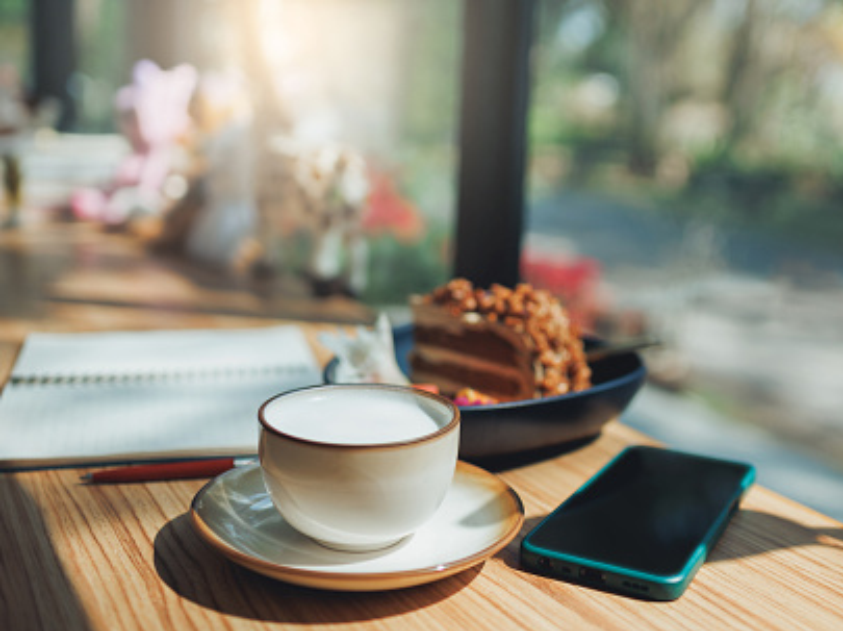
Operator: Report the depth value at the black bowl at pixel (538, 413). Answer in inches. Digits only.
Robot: 27.9
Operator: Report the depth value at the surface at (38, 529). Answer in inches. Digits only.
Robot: 24.4
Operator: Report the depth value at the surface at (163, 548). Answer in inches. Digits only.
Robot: 23.9
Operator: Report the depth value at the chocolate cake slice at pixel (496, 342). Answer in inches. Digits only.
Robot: 30.1
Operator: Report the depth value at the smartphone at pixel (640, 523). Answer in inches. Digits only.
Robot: 24.9
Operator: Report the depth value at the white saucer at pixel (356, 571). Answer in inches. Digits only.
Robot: 22.1
